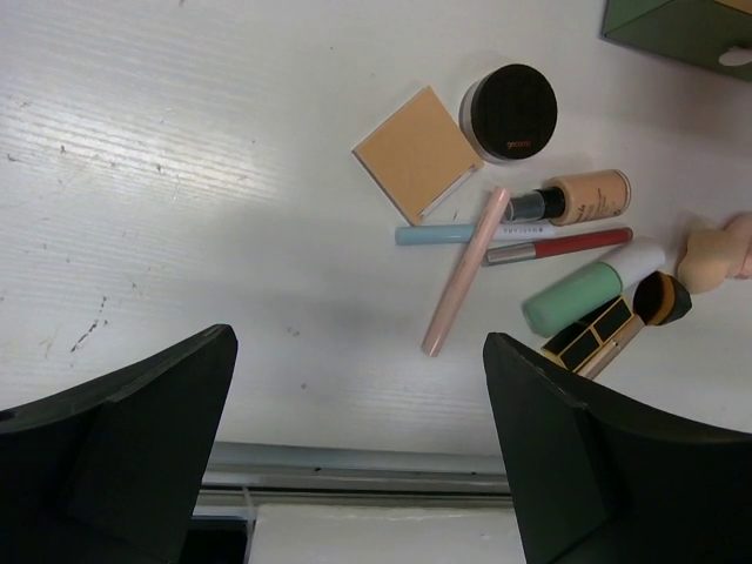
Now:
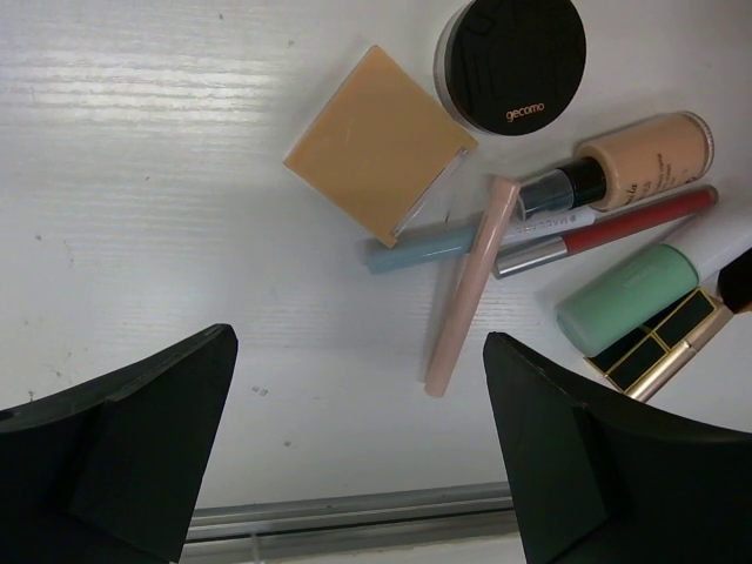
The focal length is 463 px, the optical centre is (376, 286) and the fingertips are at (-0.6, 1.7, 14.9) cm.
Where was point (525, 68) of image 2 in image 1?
[521, 117]
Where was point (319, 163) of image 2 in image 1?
[377, 156]
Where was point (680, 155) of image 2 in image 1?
[611, 192]
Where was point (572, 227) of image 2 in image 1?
[540, 237]
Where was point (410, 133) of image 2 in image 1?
[442, 147]
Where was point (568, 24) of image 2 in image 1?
[548, 96]
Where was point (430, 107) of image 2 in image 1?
[456, 133]
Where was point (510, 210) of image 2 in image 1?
[502, 210]
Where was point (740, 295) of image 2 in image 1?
[648, 311]
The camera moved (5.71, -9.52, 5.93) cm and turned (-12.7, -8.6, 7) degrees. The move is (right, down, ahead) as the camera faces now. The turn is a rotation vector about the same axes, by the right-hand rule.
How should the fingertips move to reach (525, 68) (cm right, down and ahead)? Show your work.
Same point in image 1: (521, 117)
Lens distortion: small
Corrected for the turn = (521, 117) rotated by (12.7, 8.6, -7) degrees = (593, -53)
Shift in y = -53 - 68 = -121 px
Pixels from centre = -53 - 286 = -339 px
Depth = (focal length * move down - pixels from centre * move ahead) / shift = (463 * (-9.52) - (-339) * 5.93) / (-121) = (-4407.76 - (-2010.27)) / (-121) = -2397.49 / (-121) = 19.8 cm
Right of the camera = (x - centre x) * depth / focal length = (525 - 376) * 19.8 / 463 = 6.4 cm
Down from the camera = (y - centre y) * depth / focal length = (68 - 286) * 19.8 / 463 = -9.3 cm
Offset = (right, down, depth) - fingertips = (6.4, -9.3, 19.8) - (-0.6, 1.7, 14.9) = (7.0, -11.0, 4.9) cm
Between the fingers? no
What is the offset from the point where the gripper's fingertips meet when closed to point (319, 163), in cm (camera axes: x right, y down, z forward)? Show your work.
Same point in image 1: (377, 156)
Lens distortion: small
Corrected for the turn = (377, 156) rotated by (12.7, 8.6, -7) degrees = (426, 30)
Shift in y = 30 - 163 = -133 px
Pixels from centre = 30 - 286 = -256 px
Depth = (focal length * move down - pixels from centre * move ahead) / shift = (463 * (-9.52) - (-256) * 5.93) / (-133) = (-4407.76 - (-1518.08)) / (-133) = -2889.68 / (-133) = 21.7 cm
Right of the camera = (x - centre x) * depth / focal length = (319 - 376) * 21.7 / 463 = -2.7 cm
Down from the camera = (y - centre y) * depth / focal length = (163 - 286) * 21.7 / 463 = -5.8 cm
Offset = (right, down, depth) - fingertips = (-2.7, -5.8, 21.7) - (-0.6, 1.7, 14.9) = (-2.1, -7.5, 6.8) cm
Between the fingers? no
